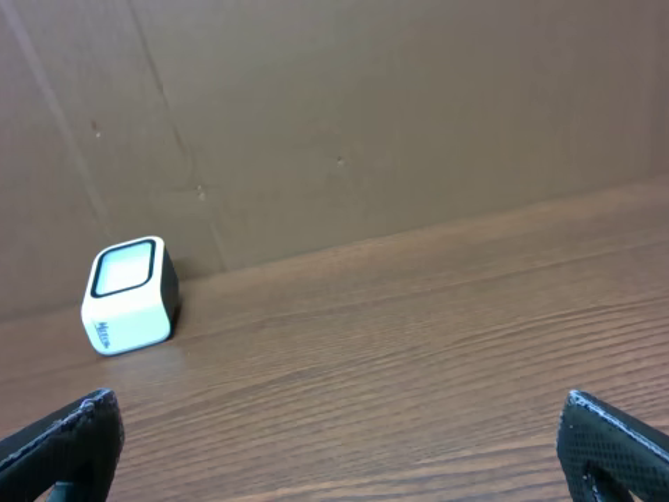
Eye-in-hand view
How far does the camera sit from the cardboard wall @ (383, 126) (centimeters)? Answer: 59.4 centimeters
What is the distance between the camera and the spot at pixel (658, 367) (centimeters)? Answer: 32.8 centimeters
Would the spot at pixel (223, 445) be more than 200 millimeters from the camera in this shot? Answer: yes
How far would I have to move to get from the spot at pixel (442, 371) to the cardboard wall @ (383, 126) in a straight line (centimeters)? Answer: 34.4 centimeters
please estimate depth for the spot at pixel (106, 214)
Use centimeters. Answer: 63.1 centimeters
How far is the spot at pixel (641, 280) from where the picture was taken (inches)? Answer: 16.8 inches
